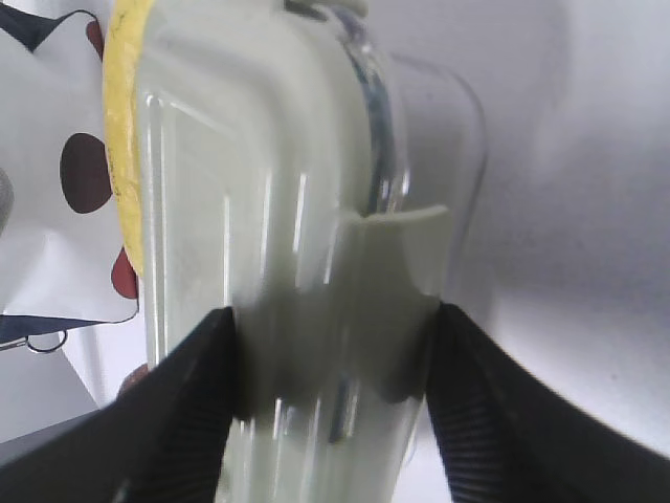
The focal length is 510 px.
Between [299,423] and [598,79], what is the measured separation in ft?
0.311

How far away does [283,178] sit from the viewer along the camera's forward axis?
3.79 inches

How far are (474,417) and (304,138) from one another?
57 mm

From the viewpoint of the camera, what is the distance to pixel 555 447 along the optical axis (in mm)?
66

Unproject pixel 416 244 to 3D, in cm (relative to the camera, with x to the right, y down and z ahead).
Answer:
(1.5, 0.2, 9.6)

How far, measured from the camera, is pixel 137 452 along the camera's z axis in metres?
0.066

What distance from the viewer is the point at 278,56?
10.0 cm

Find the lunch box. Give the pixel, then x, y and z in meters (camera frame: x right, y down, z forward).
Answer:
[305, 263], at (-0.006, 0.006, 0.097)

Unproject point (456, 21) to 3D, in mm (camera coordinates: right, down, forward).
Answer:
(31, -54, 133)

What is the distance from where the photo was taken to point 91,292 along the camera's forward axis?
37.7 cm

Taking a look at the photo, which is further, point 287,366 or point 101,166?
point 101,166

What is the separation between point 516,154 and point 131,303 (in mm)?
355

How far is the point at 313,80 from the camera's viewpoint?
9.4 cm

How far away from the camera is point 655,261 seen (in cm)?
10.5

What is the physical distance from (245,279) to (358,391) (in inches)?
1.30

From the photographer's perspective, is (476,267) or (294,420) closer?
(294,420)

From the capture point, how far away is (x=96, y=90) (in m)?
0.348

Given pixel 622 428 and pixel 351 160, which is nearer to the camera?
pixel 351 160
